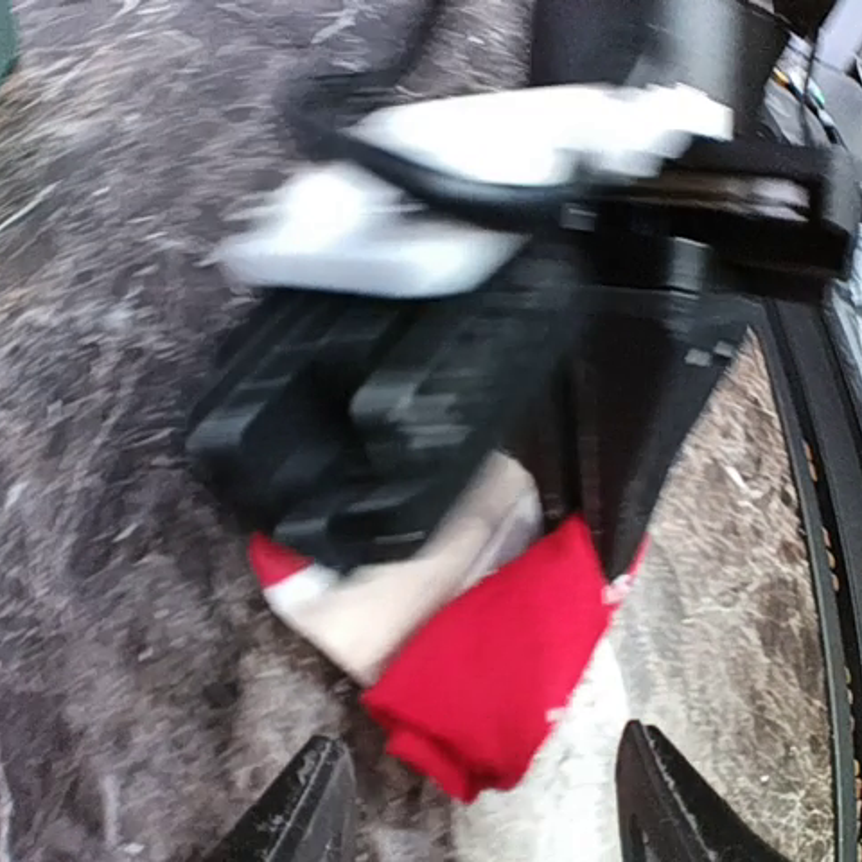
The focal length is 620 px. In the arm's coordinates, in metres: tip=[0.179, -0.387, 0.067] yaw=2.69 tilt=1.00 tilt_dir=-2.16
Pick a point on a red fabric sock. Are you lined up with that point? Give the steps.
Red fabric sock: pixel (473, 692)
Where the gripper would land, going straight down: (457, 760)
Error right in the image ≈ 0.003 m
Error up in the image ≈ 0.015 m
Image right, in the arm's axes = (cos(yaw), sin(yaw)) = (cos(2.69), sin(2.69)) = (-0.900, 0.436)
Image up, in the arm's axes = (-sin(yaw), cos(yaw)) = (-0.436, -0.900)
Move = error right × image right + error up × image up = 0.003 × (-0.900, 0.436) + 0.015 × (-0.436, -0.900) = (-0.009, -0.012) m
New position = tip + move = (0.179, -0.387) + (-0.009, -0.012) = (0.170, -0.399) m
Length of the move = √((-0.009)² + (-0.012)²) = 0.015 m
Lined up (within 0.02 m)? 0.015 < 0.02, so yes
